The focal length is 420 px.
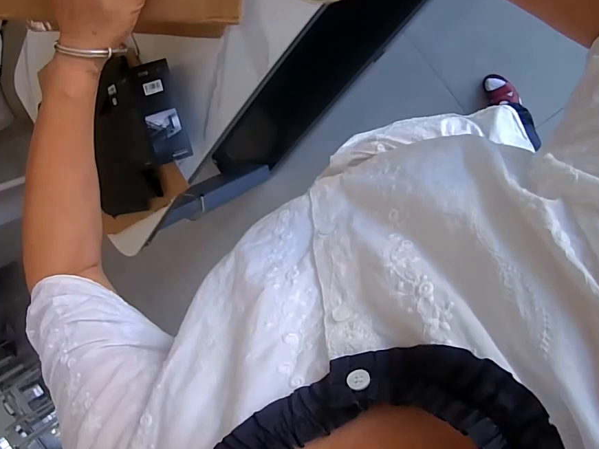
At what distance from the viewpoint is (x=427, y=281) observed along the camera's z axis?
18.7 cm

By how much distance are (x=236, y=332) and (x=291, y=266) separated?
53mm

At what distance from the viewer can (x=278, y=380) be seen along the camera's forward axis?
0.644ft

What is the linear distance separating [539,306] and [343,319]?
3.89 inches

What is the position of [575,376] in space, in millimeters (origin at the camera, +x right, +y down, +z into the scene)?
(99, 57, 121)

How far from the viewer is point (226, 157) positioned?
1360mm

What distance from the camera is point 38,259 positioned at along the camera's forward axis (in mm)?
289

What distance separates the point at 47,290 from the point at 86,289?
3.3 cm

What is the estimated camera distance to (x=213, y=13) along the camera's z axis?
0.999 ft

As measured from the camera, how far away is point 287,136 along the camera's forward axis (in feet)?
4.773

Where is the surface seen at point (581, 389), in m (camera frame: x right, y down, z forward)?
(0.100, 0.061, 0.117)

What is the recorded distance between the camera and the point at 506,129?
36.4 cm

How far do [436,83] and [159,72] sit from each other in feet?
2.815

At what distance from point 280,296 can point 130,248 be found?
0.858 metres

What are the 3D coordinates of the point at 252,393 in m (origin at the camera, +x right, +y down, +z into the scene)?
(-0.022, 0.082, 0.190)

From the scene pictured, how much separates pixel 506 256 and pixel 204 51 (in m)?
0.664

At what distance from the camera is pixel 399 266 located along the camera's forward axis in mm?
204

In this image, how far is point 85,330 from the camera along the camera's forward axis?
0.260 meters
